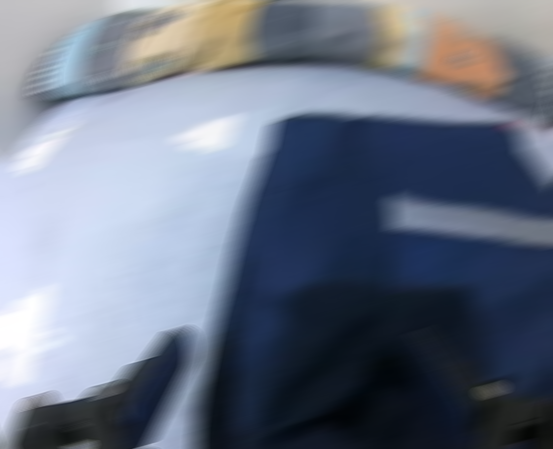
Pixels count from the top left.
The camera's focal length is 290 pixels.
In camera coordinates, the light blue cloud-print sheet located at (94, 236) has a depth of 8.8 inches.
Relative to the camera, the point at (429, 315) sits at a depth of 4.5 inches.
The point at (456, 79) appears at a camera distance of 15.6 inches.
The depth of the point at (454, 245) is 5.3 inches.
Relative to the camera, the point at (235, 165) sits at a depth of 10.6 inches.
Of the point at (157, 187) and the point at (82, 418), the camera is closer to the point at (82, 418).
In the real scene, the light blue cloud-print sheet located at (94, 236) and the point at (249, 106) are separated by 10.1 inches, point to point.
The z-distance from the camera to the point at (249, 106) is 14.4 inches.
